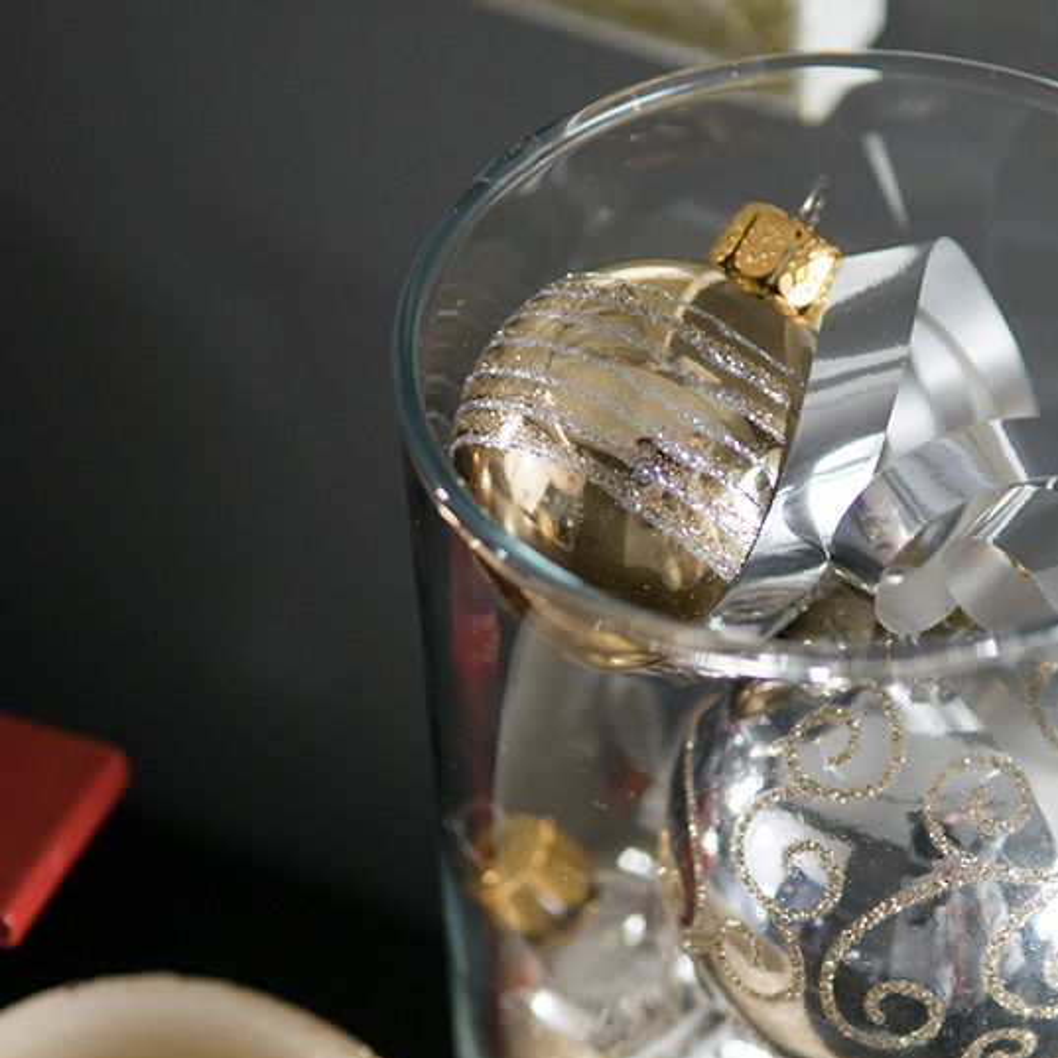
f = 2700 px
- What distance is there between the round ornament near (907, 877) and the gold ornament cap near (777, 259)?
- 8.1 cm
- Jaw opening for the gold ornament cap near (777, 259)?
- 1.5 cm
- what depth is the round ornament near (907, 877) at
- 33.8 cm
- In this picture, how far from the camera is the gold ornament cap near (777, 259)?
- 34.6 cm
